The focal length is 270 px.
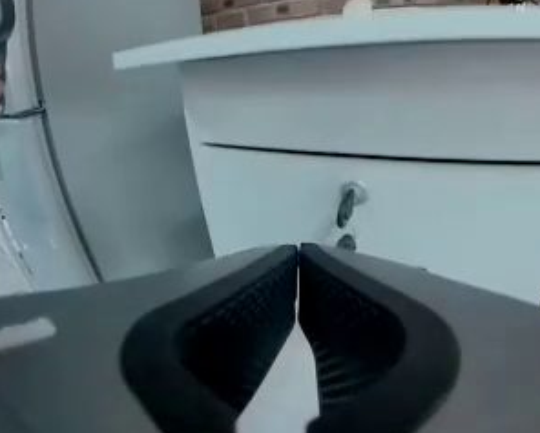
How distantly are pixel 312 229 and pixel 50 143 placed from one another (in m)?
0.489

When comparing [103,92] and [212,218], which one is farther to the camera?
[103,92]

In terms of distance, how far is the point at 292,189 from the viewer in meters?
0.227

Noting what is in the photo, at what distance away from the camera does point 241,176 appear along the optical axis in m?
0.248

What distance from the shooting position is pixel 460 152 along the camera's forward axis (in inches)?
5.88

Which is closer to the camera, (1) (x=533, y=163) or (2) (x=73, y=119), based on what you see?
(1) (x=533, y=163)

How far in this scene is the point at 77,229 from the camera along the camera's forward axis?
1.704 ft

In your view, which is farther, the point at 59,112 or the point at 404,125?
the point at 59,112

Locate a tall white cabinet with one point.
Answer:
(92, 22)

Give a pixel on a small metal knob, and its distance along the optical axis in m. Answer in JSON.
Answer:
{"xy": [347, 200], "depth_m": 0.200}

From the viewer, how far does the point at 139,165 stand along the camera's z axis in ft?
2.035

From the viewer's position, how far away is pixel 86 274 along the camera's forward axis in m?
0.558

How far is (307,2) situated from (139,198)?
2.208 ft

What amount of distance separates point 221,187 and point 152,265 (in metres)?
0.532

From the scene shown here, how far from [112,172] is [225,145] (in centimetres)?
43.7

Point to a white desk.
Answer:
(484,33)

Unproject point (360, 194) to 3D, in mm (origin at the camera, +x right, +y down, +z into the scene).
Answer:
(65, -14, 198)

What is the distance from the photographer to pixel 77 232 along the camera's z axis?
0.521 m

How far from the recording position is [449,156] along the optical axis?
154 mm

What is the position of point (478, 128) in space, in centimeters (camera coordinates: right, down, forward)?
(12.8, -4.5, 13.6)
